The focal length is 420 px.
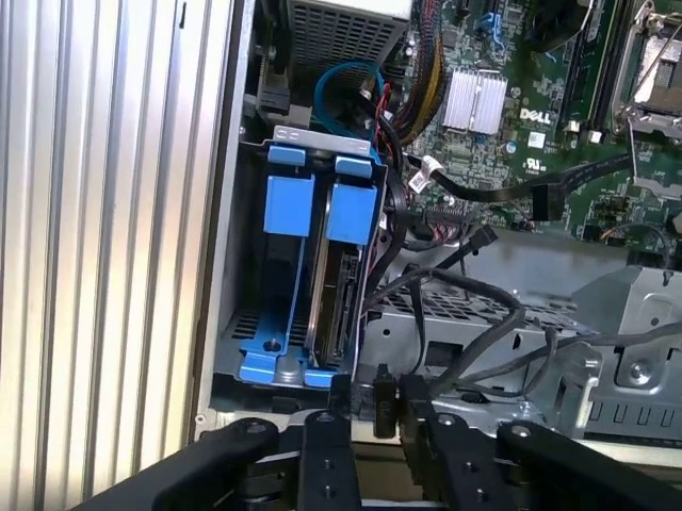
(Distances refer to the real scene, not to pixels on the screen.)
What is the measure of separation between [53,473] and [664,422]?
48.9cm

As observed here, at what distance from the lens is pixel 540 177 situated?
339 mm

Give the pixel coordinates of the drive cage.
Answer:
(310, 134)

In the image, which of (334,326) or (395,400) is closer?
(395,400)

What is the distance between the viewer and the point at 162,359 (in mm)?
354

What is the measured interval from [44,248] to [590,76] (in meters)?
0.437

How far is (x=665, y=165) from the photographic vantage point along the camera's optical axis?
1.151ft

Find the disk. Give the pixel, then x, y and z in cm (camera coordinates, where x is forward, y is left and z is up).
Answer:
(339, 303), at (20.9, 0.1, -2.2)

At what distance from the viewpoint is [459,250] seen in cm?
32.8

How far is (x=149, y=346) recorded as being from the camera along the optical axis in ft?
1.153

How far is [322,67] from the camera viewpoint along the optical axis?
0.847 feet

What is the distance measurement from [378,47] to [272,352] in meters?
0.168

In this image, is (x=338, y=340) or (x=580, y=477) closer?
(x=580, y=477)

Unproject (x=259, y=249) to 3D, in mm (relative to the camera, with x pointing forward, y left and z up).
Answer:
(333, 65, 8)

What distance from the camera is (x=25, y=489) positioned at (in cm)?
35.9

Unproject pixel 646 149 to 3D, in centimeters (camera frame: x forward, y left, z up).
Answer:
(34.7, -25.4, 9.2)

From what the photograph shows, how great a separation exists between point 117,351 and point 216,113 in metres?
0.212

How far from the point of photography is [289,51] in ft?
0.712

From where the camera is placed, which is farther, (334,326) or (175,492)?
(334,326)

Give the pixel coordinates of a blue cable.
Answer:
[319,97]
